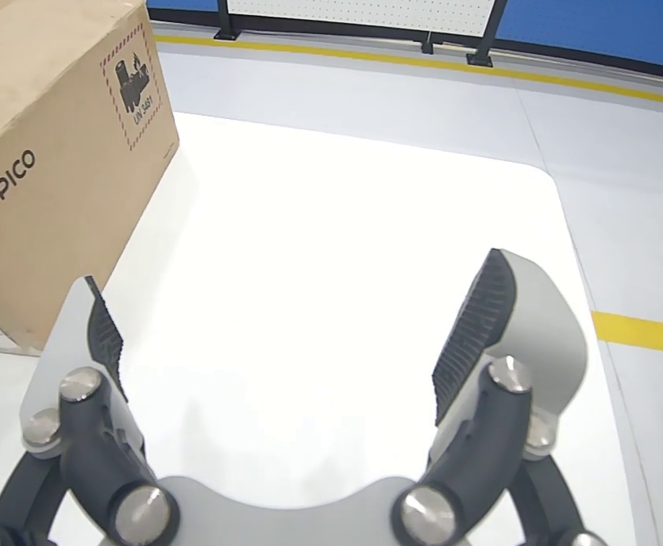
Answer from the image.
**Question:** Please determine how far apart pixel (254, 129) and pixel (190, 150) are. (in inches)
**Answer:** Approximately 3.4 inches

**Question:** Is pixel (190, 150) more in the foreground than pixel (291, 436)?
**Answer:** Nope

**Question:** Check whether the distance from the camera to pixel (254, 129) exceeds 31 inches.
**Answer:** Nope

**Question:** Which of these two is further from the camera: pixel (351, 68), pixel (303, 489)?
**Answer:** Pixel (351, 68)

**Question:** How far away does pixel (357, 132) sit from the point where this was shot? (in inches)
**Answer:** Approximately 63.9 inches

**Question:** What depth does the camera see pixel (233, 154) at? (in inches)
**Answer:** Approximately 17.6 inches

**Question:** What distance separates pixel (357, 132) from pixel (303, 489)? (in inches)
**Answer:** Approximately 60.9 inches

